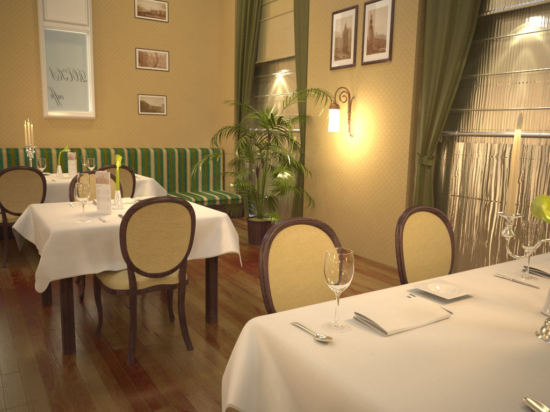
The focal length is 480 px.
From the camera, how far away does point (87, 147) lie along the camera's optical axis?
22.0 ft

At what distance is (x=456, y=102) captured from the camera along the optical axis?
4.29 metres

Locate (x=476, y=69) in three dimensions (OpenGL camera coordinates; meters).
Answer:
(1.74, 1.18, -4.10)

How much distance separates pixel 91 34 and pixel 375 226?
15.2 ft

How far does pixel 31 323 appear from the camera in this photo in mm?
3201

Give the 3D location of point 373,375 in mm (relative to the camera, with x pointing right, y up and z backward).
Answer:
(230, -395, -1112)

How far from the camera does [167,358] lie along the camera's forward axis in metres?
2.76

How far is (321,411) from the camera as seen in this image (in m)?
1.12

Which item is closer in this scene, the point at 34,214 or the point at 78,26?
the point at 34,214

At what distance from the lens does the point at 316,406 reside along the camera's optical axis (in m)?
1.14

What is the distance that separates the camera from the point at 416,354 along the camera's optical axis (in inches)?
48.0

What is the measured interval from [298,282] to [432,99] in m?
2.92

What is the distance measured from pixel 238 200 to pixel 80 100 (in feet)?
8.62

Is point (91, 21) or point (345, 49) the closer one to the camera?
point (345, 49)

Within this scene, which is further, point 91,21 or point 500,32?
point 91,21

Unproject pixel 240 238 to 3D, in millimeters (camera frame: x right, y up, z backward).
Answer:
(-421, -401, -5873)

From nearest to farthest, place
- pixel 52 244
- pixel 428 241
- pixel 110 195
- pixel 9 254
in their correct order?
pixel 428 241 → pixel 52 244 → pixel 110 195 → pixel 9 254

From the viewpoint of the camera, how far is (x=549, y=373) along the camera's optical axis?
1.14 meters

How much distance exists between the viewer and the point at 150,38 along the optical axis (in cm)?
697

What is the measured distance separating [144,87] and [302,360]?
256 inches

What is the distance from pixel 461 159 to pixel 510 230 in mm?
3123

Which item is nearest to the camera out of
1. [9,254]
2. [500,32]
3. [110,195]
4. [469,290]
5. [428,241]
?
[469,290]

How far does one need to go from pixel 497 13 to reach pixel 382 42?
42.6 inches
